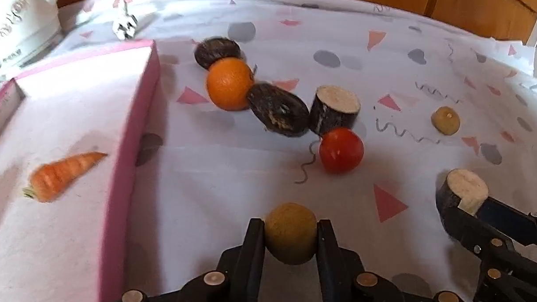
If the orange at <230, 78> were turned to face the red tomato at <340, 147>, would it be facing to the left or right in the photo?
1. right
2. left
1. right
Is pulling the red tomato at <340, 147> to the right in the photo a way to move it away from the orange at <230, 78>?
1. no
2. yes
2. yes
Under the convention that brightness falls off with distance from the lens in a depth image, which object shows up more dimly, the yellow-green round fruit at <289, 225> or the red tomato at <340, 147>?
1. the red tomato
2. the yellow-green round fruit
1. the red tomato
